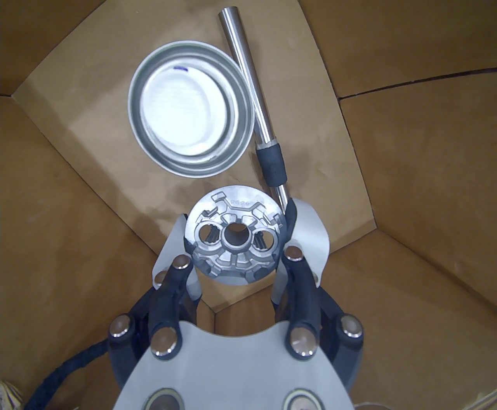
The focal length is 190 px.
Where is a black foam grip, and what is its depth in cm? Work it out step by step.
Pixel: (270, 157)
Edge pixels: (267, 148), (279, 185)
Size in the image = √((279 − 267)² + (185 − 148)²) = 39 px
Actual size ≈ 3.4 cm
Distance = focal length × actual size ÷ size in the image = 190 × 3.4 ÷ 39 = 16.6 cm
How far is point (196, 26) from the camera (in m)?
0.129
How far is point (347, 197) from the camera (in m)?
0.195
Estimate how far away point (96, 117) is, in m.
0.149
